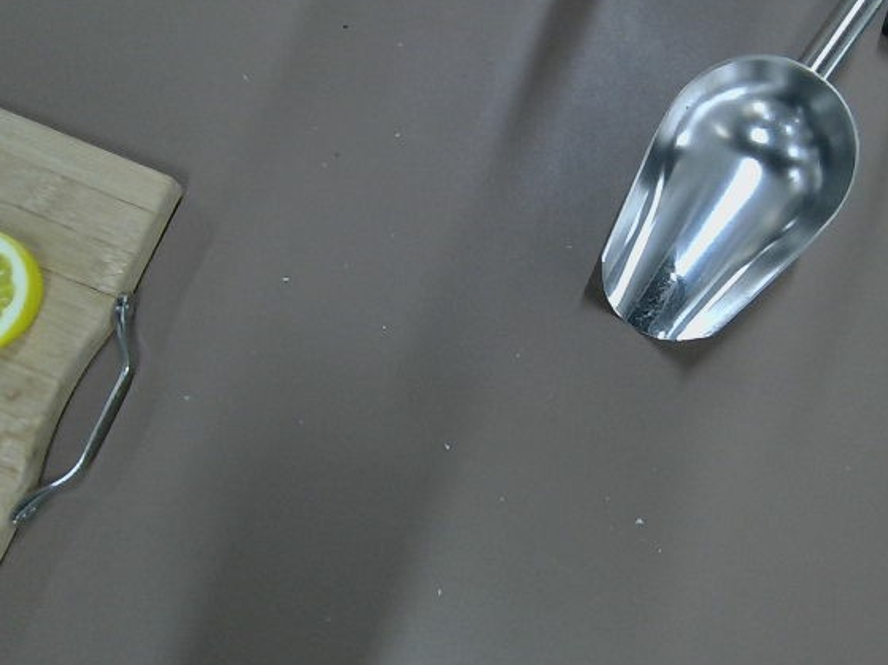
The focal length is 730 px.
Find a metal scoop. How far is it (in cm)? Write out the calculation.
Pixel: (729, 221)
Edges: (681, 89), (850, 190)
Size in pixels = √((850 − 681)² + (190 − 89)²) = 197 px
True size ≈ 9.6 cm
Depth = focal length × true size / size in pixels = 730 × 9.6 / 197 = 35.6 cm
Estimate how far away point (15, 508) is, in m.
0.34
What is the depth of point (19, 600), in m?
0.34
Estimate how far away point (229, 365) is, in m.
0.37
